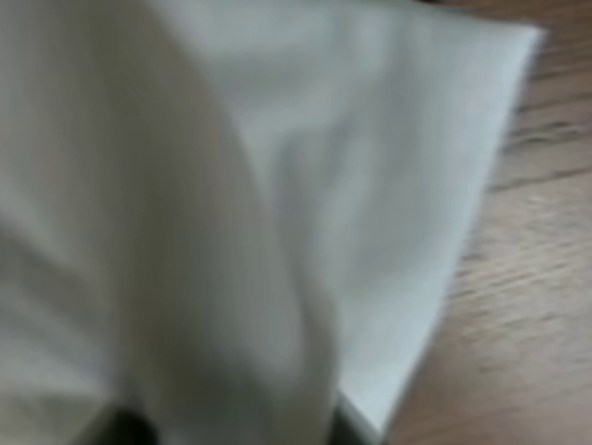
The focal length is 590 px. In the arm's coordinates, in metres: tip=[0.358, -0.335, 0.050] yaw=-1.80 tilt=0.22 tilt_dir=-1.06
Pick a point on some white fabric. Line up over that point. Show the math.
White fabric: pixel (22, 215)
Going straight down, the gripper lands at: (196, 284)
Gap right in the image ≈ -0.038 m
Gap up in the image ≈ 0.022 m
Image right, in the arm's axes = (cos(yaw), sin(yaw)) = (cos(-1.80), sin(-1.80)) = (-0.227, -0.974)
Image up, in the arm's axes = (-sin(yaw), cos(yaw)) = (0.974, -0.227)
Move = gap right × image right + gap up × image up = -0.038 × (-0.227, -0.974) + 0.022 × (0.974, -0.227) = (0.030, 0.032) m
Goal = tip + move = (0.358, -0.335) + (0.030, 0.032) = (0.388, -0.303) m
Distance to move = √(0.030² + 0.032²) = 0.044 m
Lined up before the move (within 0.02 m)? 0.044 ≥ 0.02, so no
